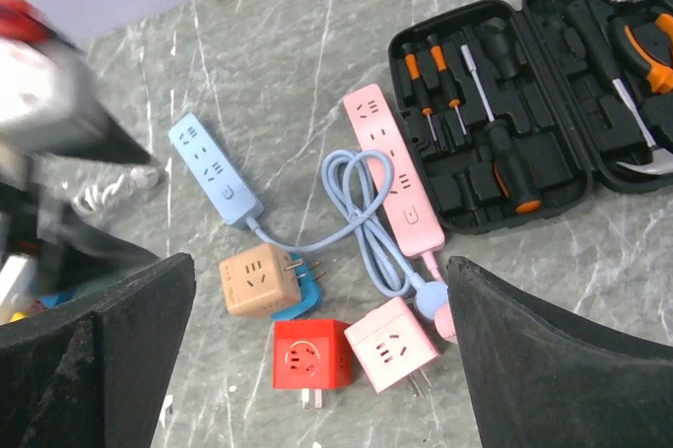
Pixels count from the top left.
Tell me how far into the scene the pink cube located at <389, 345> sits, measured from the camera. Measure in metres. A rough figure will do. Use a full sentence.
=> Seen from the camera, the pink cube located at <389, 345> lies at a depth of 0.36 metres.
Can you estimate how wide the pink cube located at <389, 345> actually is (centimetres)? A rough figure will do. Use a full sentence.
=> The real-world width of the pink cube located at <389, 345> is close to 6 centimetres.
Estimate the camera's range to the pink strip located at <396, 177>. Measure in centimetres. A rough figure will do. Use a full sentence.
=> The distance between the lens and the pink strip located at <396, 177> is 44 centimetres.
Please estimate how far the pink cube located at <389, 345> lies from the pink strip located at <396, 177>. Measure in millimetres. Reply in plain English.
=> Straight-line distance, the pink cube located at <389, 345> to the pink strip located at <396, 177>: 168 millimetres.
